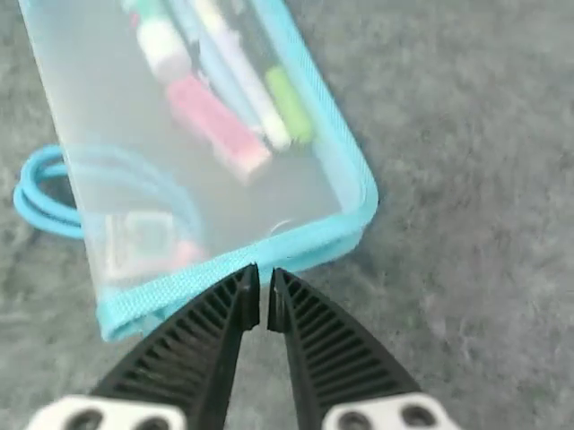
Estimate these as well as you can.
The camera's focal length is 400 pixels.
| camera-to-point at (552, 283) distance | 201 millimetres |
| the point at (122, 336) observed depth | 168 millimetres |
| the point at (214, 63) distance to camera | 218 millimetres |
| which nearer the point at (202, 350) or the point at (318, 210) | the point at (202, 350) |
